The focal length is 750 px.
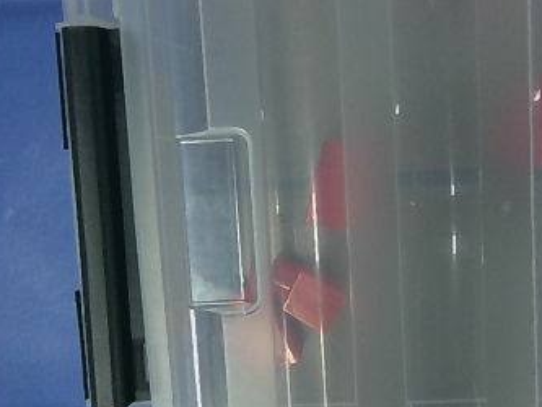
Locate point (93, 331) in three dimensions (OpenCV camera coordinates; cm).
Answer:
(-7.8, 5.7, 33.9)

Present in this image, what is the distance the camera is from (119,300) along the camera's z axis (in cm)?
34.0

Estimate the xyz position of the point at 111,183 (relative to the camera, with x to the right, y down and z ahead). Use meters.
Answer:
(-0.069, -0.009, 0.334)

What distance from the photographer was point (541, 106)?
0.293m

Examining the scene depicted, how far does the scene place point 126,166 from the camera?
0.334 m

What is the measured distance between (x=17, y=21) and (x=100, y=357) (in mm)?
278

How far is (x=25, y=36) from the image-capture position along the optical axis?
0.520 m

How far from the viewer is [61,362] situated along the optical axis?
1.762 feet

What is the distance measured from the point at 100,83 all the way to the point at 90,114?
14 millimetres

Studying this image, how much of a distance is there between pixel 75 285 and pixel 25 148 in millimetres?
99

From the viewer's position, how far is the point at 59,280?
532mm

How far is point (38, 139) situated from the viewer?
1.722ft

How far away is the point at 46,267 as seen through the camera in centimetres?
53.2

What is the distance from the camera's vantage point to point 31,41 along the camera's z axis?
0.520 m

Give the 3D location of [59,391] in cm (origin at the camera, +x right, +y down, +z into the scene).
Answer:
(-14.9, 13.3, 53.9)
